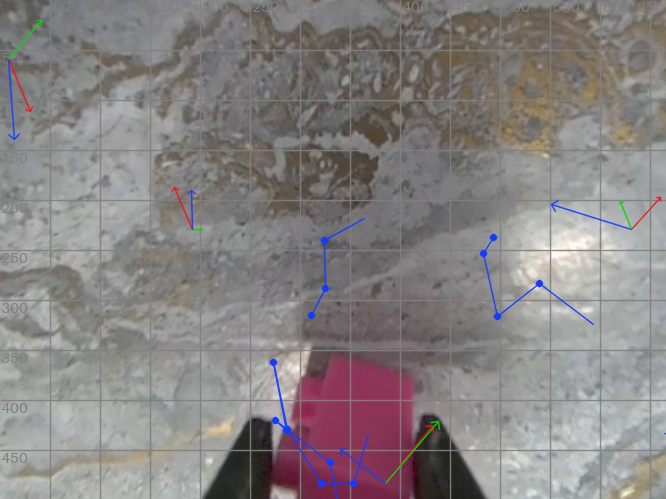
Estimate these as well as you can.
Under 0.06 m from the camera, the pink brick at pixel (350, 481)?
No

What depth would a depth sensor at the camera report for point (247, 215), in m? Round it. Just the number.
0.11

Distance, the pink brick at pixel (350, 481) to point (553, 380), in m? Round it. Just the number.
0.05

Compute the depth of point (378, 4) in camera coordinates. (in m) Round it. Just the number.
0.09

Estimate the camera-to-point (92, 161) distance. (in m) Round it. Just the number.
0.11

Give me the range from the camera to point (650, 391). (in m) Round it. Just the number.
0.11

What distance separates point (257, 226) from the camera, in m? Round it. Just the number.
0.11

